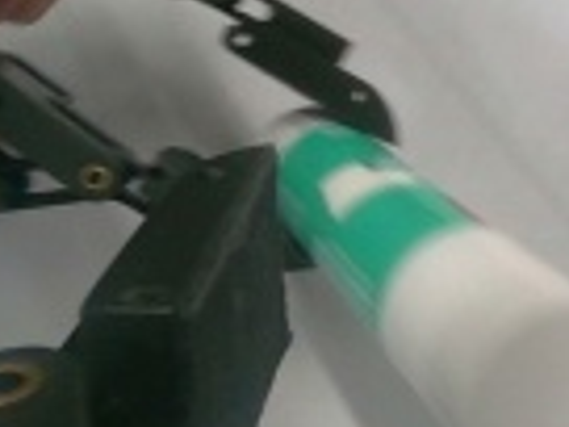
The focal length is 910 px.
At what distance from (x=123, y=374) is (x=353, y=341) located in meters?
0.147

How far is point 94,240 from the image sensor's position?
0.271 meters

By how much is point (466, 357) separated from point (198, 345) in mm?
56

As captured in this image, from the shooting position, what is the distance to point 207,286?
0.075 metres

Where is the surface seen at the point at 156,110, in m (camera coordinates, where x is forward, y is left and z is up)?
(0.293, 0.038, 0.032)

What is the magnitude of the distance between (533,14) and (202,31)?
0.369ft

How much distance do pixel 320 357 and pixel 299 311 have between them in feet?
0.049

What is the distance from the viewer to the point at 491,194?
22.1 centimetres

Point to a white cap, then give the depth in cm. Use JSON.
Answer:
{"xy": [499, 336], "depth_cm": 11.6}

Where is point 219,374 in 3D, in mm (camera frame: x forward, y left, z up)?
(78, 5, -13)

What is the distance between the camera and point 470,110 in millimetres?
239

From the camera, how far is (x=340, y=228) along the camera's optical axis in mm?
151

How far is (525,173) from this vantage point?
0.220 m

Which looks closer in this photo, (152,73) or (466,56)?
(466,56)

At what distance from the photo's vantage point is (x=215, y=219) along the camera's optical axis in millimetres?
85

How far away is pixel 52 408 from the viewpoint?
0.068m

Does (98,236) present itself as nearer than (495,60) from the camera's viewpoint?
No

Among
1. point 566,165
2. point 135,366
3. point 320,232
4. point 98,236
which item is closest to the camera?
point 135,366
